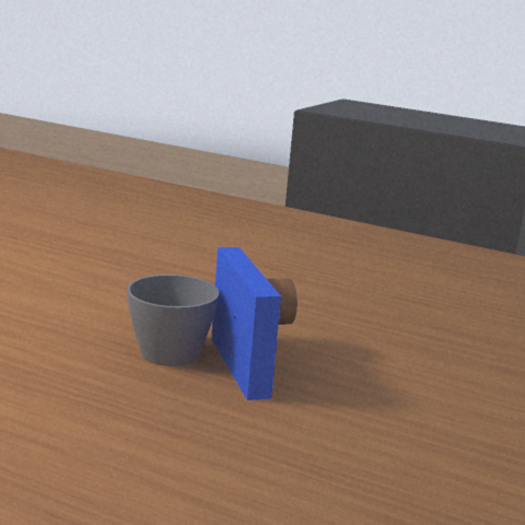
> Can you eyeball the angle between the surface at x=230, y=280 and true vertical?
0°
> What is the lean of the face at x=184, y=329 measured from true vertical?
12°
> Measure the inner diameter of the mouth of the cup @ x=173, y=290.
73 mm
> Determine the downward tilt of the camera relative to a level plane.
19°
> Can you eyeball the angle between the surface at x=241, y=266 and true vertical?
89°
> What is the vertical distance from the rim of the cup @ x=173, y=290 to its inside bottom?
52 mm
